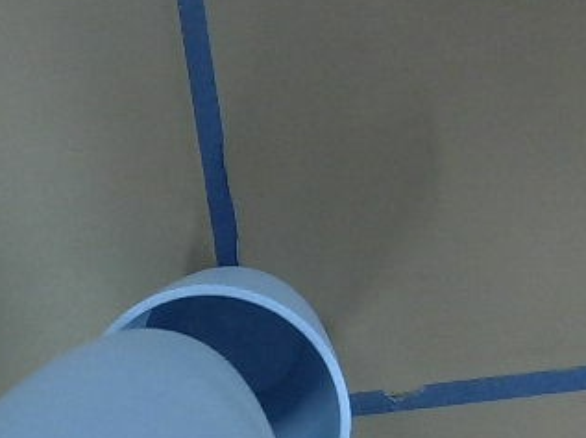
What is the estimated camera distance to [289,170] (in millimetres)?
332

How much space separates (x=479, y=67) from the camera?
1.067 ft

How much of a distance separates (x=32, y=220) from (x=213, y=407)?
8.00 inches

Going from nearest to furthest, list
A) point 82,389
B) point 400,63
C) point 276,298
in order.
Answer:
point 82,389 < point 276,298 < point 400,63

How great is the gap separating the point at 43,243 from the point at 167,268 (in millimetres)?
51

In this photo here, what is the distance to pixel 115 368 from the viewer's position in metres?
0.159

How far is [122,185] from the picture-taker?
1.098 feet

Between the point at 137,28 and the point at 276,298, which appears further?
the point at 137,28

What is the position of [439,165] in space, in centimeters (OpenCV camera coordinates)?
(5.5, -2.0, 32.9)

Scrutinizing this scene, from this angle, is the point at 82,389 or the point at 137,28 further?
the point at 137,28

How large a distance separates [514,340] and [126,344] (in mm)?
199

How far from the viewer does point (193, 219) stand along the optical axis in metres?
0.335

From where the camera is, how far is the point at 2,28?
1.082 ft

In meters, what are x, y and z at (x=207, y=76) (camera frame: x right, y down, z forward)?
(-0.032, -0.054, 0.329)

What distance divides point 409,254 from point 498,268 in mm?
34

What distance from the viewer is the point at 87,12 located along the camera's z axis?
0.328m

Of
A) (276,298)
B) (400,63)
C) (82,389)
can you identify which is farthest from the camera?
(400,63)

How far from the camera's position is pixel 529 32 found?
12.73 inches

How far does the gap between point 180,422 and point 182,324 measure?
0.616ft

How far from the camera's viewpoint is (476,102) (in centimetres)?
32.6

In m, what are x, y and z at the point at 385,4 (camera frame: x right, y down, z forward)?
(0.033, -0.078, 0.324)

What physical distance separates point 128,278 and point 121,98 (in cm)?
7.0
